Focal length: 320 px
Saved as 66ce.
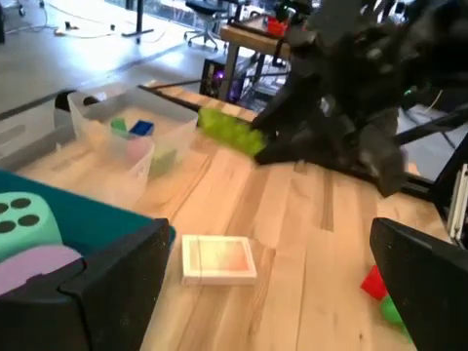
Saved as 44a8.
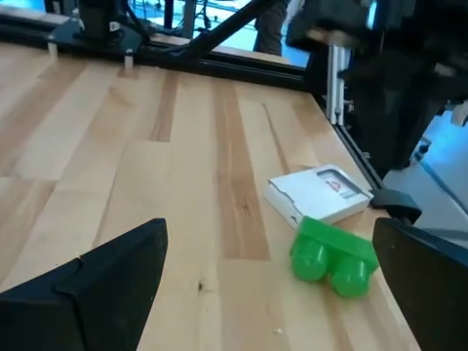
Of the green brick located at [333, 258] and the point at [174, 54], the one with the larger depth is the point at [174, 54].
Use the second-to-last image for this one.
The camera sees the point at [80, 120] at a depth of 21.1 in.
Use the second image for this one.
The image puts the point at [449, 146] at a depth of 100.9 in.
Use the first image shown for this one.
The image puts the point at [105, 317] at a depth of 2.6 in.
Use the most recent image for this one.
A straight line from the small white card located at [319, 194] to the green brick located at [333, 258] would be 3.0 in long.
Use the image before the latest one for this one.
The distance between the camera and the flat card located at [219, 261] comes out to 15.7 in.
